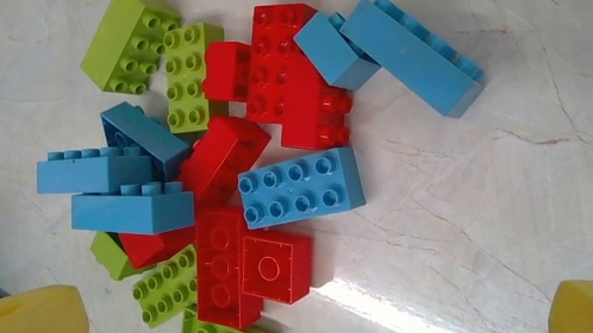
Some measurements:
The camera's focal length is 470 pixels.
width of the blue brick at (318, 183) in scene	0.031 m
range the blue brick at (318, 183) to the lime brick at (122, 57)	0.153 m
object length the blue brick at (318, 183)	0.066 m
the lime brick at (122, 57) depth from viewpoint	0.292 m
